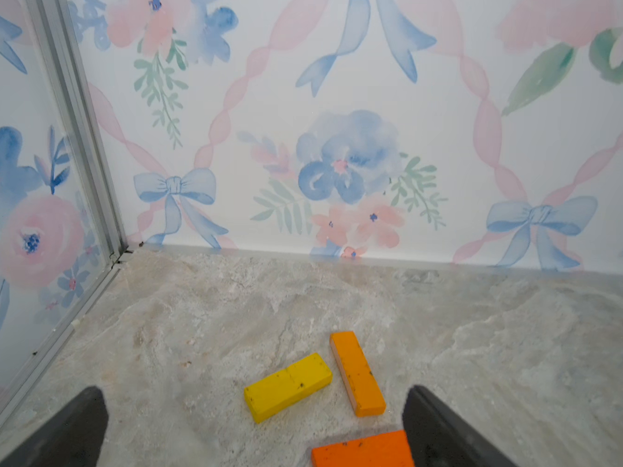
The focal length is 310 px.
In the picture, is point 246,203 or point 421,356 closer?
point 421,356

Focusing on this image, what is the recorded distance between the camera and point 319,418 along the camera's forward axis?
318mm

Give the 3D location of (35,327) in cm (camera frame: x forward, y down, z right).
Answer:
(36.7, 12.0, -37.2)

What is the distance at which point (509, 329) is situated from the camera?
44.1cm

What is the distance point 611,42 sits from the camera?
43.0 centimetres

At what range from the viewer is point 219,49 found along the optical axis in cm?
39.4

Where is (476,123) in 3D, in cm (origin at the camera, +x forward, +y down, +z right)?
(46.6, -14.2, 21.7)

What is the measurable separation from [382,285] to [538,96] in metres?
0.30

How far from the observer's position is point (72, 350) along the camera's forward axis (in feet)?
1.10

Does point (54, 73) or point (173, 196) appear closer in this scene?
point (54, 73)

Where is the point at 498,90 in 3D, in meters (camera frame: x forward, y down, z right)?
(0.448, -0.175, 0.236)

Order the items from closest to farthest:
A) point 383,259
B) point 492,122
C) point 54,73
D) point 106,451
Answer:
point 106,451 → point 54,73 → point 492,122 → point 383,259

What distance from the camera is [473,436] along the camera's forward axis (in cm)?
8.0

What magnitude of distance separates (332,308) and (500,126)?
0.33 m

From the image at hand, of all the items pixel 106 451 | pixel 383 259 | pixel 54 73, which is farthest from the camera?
pixel 383 259

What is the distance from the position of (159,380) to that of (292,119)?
356 millimetres

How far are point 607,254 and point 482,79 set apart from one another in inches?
13.74

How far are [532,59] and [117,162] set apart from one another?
1.941 feet

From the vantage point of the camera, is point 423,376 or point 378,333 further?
point 378,333

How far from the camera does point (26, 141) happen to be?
0.33 metres

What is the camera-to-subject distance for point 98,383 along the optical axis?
311 millimetres

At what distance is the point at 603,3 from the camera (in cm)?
41.0

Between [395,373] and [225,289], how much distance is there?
0.778 ft
